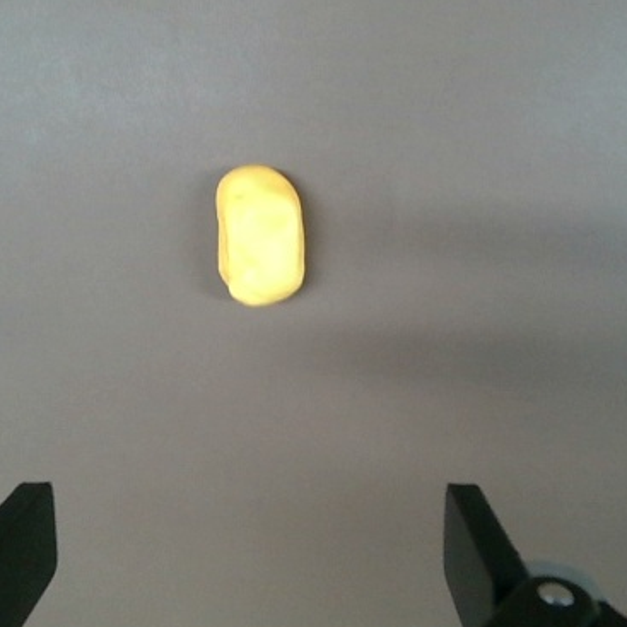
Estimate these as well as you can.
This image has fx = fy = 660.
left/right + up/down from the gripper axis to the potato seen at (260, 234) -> left 0.9 cm, up 6.7 cm
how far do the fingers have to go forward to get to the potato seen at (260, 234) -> 23.7 cm
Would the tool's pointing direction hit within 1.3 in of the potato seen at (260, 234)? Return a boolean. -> false
